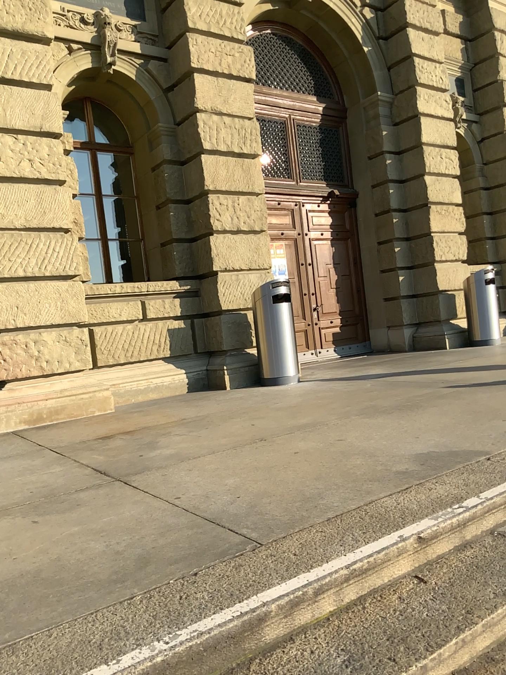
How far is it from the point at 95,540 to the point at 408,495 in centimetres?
125

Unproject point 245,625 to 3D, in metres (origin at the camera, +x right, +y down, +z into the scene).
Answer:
(-0.02, 0.81, 1.55)

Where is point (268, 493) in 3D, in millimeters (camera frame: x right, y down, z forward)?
(76, 732, 2516)

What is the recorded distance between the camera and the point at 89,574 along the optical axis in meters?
1.85

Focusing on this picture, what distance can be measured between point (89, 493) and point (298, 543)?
129 centimetres

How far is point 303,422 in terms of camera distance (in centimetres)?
413

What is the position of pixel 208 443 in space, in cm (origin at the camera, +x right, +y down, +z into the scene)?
(-29, 74, 367)

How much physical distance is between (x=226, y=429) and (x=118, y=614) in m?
2.52

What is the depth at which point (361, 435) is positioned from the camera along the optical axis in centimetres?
348

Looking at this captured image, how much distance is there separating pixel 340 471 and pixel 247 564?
101 centimetres

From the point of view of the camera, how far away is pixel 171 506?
2.47 meters

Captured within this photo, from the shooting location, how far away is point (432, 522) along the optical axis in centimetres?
202

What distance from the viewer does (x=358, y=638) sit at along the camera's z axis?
1.59m

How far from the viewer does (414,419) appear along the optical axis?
151 inches

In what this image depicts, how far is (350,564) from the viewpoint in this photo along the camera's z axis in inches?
71.1

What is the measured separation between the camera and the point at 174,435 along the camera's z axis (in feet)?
13.3

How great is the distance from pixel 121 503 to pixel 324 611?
1.19m
